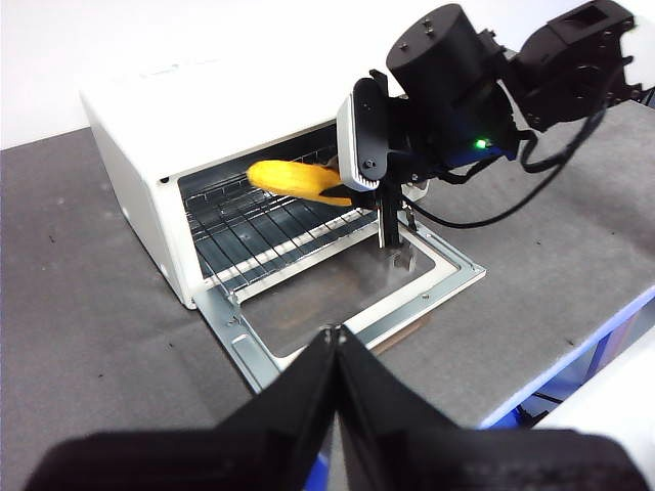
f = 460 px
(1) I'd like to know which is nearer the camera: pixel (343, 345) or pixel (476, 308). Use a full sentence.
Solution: For pixel (343, 345) versus pixel (476, 308), closer to the camera is pixel (343, 345).
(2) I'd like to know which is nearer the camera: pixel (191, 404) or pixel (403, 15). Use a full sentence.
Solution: For pixel (191, 404) versus pixel (403, 15), closer to the camera is pixel (191, 404).
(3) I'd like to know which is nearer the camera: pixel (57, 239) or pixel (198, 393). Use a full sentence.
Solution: For pixel (57, 239) versus pixel (198, 393), closer to the camera is pixel (198, 393).
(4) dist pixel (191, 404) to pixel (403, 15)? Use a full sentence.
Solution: As the crow flies, pixel (191, 404) to pixel (403, 15) is 91.4 centimetres.
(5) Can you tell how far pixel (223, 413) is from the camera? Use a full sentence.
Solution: From where the picture was taken, pixel (223, 413) is about 44.6 centimetres away.
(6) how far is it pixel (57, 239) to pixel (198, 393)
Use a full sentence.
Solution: The Euclidean distance from pixel (57, 239) to pixel (198, 393) measures 31.2 centimetres.
